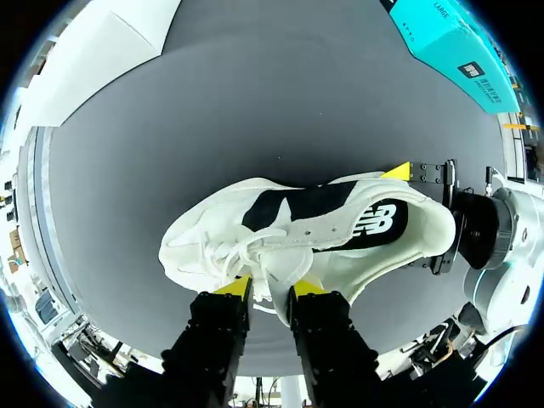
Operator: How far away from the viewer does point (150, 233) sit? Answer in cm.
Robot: Approx. 20.9 cm
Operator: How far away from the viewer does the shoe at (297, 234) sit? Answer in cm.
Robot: Approx. 11.1 cm
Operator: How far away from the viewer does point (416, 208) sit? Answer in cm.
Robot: Approx. 13.7 cm
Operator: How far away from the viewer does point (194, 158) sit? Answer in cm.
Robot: Approx. 18.8 cm
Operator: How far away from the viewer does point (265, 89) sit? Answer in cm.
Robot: Approx. 17.2 cm
